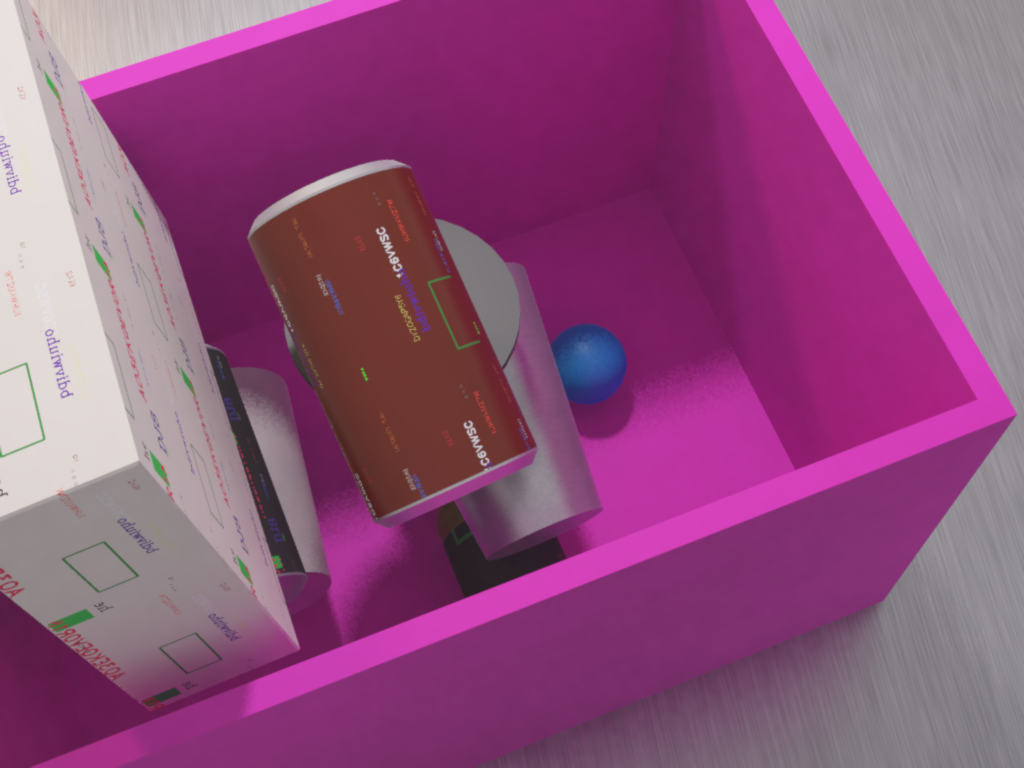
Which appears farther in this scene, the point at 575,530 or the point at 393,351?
the point at 575,530

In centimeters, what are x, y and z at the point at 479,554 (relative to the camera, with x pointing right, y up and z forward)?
(-1.5, -7.7, 70.9)

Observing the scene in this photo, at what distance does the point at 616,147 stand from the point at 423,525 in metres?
0.212

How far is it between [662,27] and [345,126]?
0.152 metres

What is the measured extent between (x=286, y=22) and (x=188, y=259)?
0.493 ft

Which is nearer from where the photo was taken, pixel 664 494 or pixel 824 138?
pixel 824 138

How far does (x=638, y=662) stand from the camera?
66.1cm

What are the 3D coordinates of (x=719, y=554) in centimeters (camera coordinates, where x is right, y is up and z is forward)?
(7.4, -6.1, 56.0)

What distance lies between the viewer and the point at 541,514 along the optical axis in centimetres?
65.6

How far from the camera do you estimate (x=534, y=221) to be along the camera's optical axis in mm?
826

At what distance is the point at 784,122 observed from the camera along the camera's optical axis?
63.3 centimetres

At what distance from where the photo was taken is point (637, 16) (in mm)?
701

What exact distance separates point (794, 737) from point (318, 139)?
346 mm

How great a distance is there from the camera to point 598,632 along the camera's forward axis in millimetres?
590

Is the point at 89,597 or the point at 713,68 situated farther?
the point at 713,68

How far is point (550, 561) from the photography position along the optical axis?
708mm

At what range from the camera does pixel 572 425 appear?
0.679 m

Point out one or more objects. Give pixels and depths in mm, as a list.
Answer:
- can (391, 340): 549 mm
